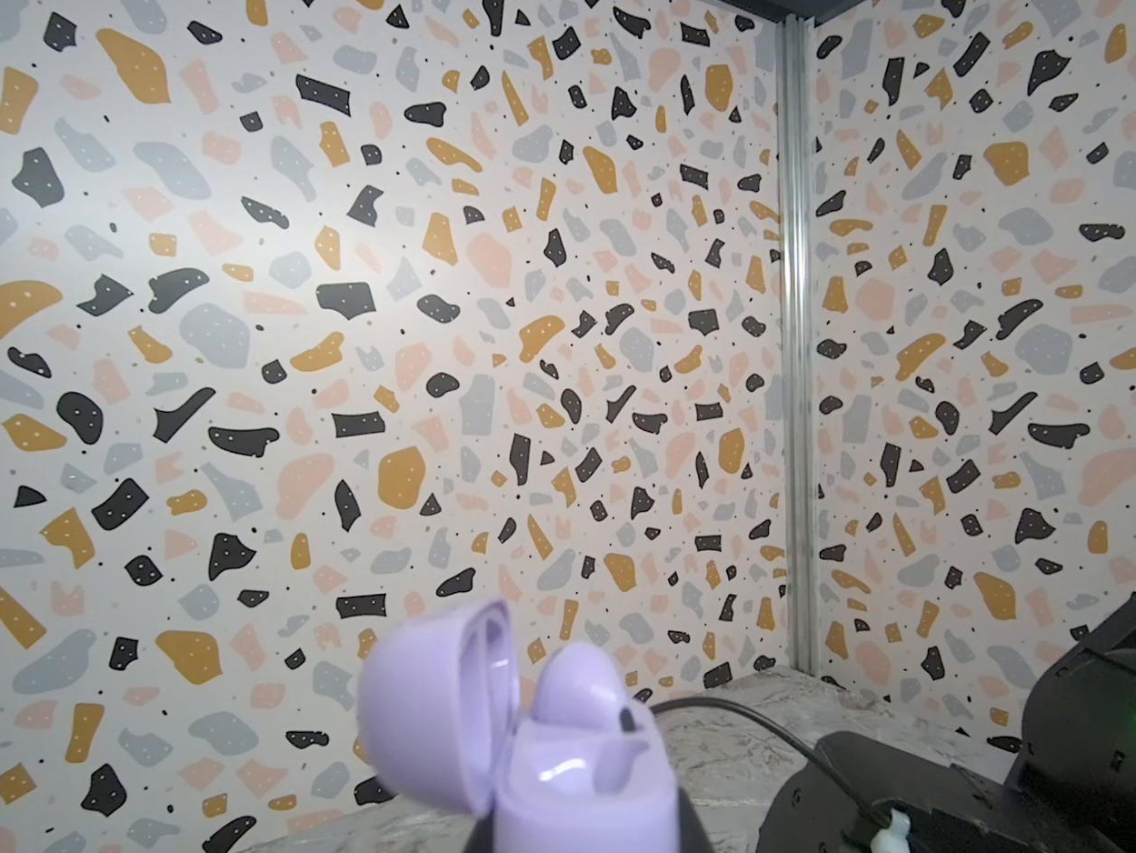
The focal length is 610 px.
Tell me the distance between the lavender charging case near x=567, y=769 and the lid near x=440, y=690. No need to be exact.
19 millimeters

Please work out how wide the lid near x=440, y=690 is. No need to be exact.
22 millimeters

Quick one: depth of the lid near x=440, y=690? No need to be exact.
75 millimeters

